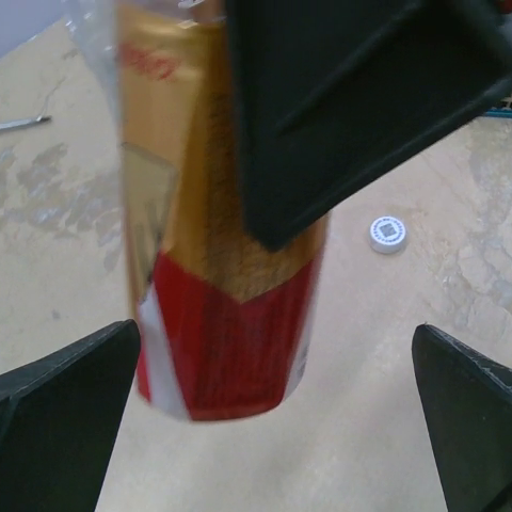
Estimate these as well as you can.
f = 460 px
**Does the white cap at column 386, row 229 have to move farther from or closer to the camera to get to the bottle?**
closer

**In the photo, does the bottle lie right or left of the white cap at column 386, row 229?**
left

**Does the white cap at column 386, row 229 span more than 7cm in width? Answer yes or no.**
no

